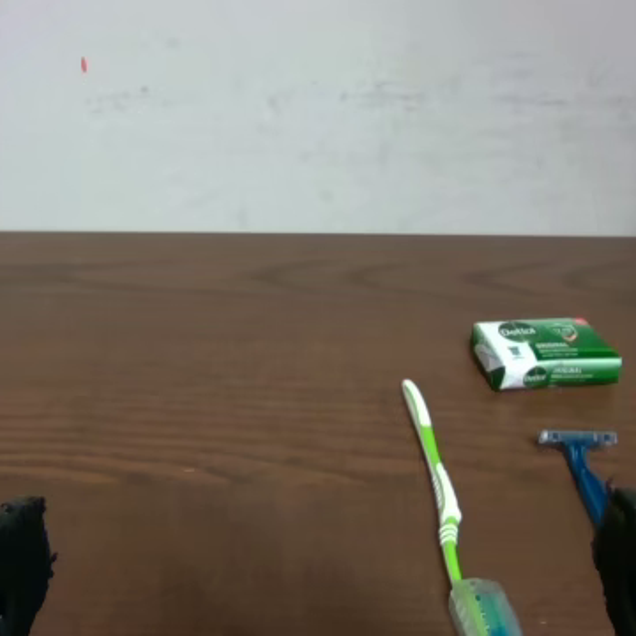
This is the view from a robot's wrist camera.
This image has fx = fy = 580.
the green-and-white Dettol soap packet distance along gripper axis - 26.6 centimetres.
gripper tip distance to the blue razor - 29.3 centimetres.
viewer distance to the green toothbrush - 24.9 centimetres.
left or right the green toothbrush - Right.
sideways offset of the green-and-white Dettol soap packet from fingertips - Right 15.9 centimetres.
